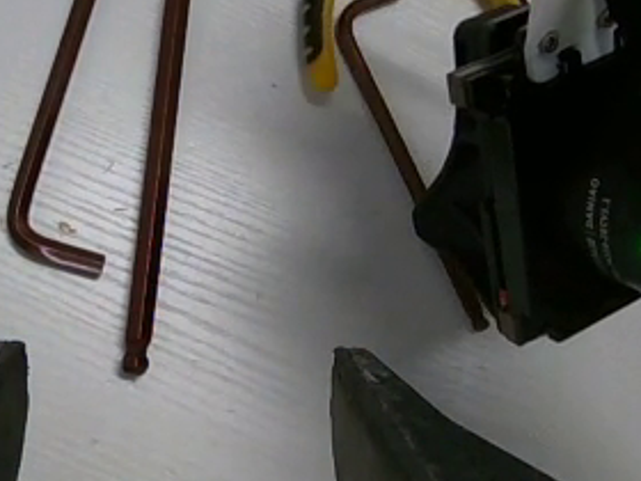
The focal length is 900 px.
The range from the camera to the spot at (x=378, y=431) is 11 cm.
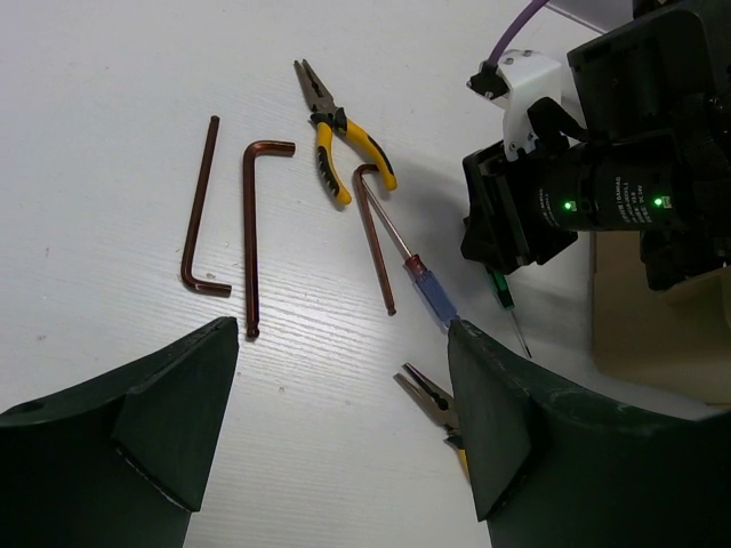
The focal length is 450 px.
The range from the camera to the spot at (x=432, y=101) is 48 cm.
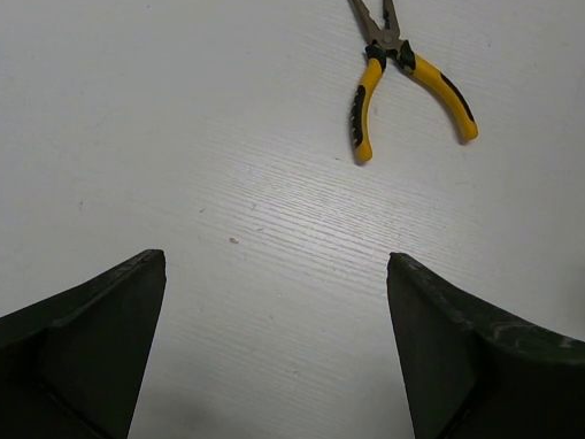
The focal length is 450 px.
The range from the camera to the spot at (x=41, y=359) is 8 cm.
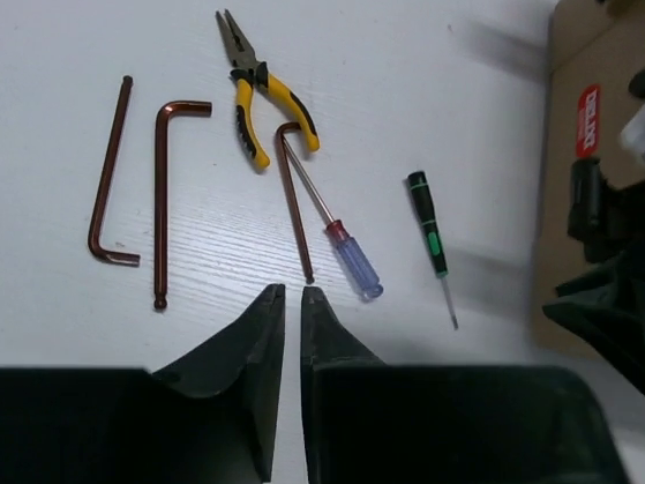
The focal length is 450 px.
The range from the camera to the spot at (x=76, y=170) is 35 cm.
